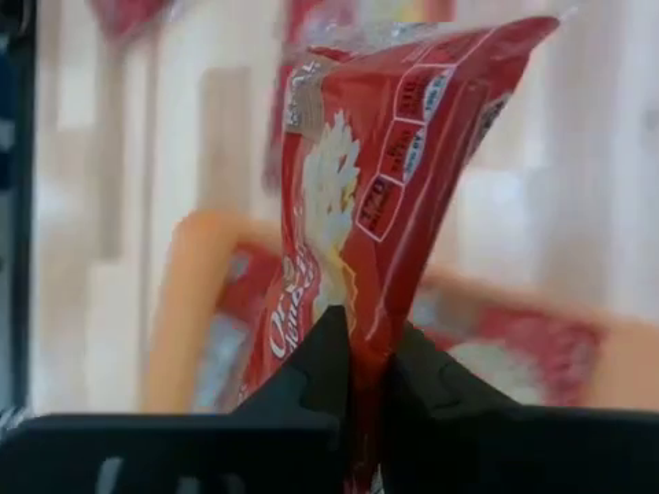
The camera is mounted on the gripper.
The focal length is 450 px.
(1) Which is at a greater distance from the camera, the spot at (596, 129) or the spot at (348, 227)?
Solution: The spot at (596, 129).
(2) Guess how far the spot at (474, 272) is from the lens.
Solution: Approx. 27.2 centimetres.
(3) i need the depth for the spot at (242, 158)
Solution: Approx. 29.7 centimetres.
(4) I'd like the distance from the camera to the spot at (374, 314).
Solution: Approx. 8.1 centimetres.
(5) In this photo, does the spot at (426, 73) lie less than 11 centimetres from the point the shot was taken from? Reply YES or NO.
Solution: YES.
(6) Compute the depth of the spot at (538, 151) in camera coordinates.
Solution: Approx. 26.6 centimetres.
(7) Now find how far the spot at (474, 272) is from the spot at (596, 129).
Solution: Approx. 10.7 centimetres.
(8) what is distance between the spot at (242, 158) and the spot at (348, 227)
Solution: Approx. 22.1 centimetres.
